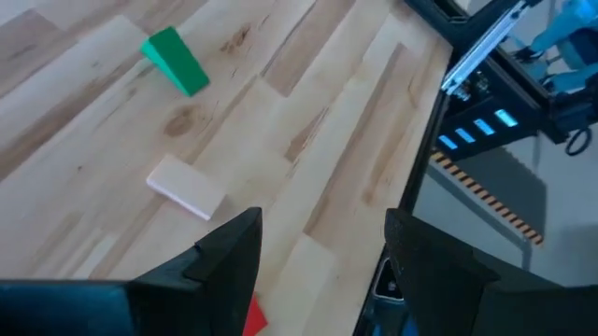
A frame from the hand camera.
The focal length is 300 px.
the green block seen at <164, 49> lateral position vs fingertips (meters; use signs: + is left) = +0.136
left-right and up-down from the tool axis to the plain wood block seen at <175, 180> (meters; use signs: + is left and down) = (+0.116, +0.039)
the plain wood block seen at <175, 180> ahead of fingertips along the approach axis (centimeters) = 13.9
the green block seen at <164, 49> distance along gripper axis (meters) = 0.201
